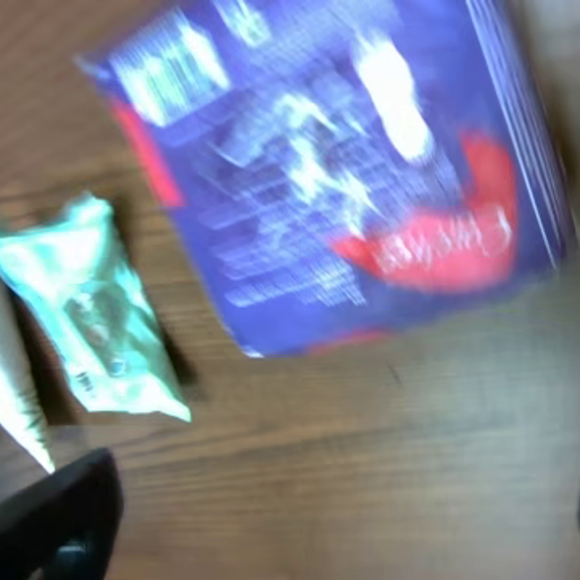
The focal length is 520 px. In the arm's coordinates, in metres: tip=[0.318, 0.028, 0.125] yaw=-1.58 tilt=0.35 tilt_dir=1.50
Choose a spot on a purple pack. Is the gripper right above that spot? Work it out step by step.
Purple pack: pixel (332, 123)
Going straight down, the gripper lands at: (436, 305)
Gap right in the picture ≈ -0.033 m
Gap up in the picture ≈ 0.054 m
Picture right, in the arm's axes = (cos(yaw), sin(yaw)) = (cos(-1.58), sin(-1.58)) = (-0.009, -1.000)
Picture up, in the arm's axes = (-sin(yaw), cos(yaw)) = (1.000, -0.009)
Move = gap right * picture right + gap up * picture up = -0.033 * (-0.009, -1.000) + 0.054 * (1.000, -0.009) = (0.054, 0.033) m
New position = tip + move = (0.318, 0.028) + (0.054, 0.033) = (0.372, 0.061) m
Length of the move = sqrt(0.054^2 + 0.033^2) = 0.063 m
Lined up (within 0.02 m)? 0.063 >= 0.02, so no
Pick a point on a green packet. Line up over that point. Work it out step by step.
Green packet: pixel (57, 260)
Going straight down, the gripper lands at: (436, 305)
Gap right in the picture ≈ -0.187 m
Gap up in the picture ≈ -0.018 m (as if seen from straight overhead; perspective puts the point's pixel above the landing spot)
Picture right, in the arm's axes = (cos(yaw), sin(yaw)) = (cos(-1.58), sin(-1.58)) = (-0.009, -1.000)
Picture up, in the arm's axes = (-sin(yaw), cos(yaw)) = (1.000, -0.009)
Move = gap right * picture right + gap up * picture up = -0.187 * (-0.009, -1.000) + (-0.018) * (1.000, -0.009) = (-0.016, 0.187) m
New position = tip + move = (0.318, 0.028) + (-0.016, 0.187) = (0.302, 0.215) m
Length of the move = sqrt((-0.016)^2 + 0.187^2) = 0.188 m
Already lined up (within 0.02 m)? 0.188 >= 0.02, so no
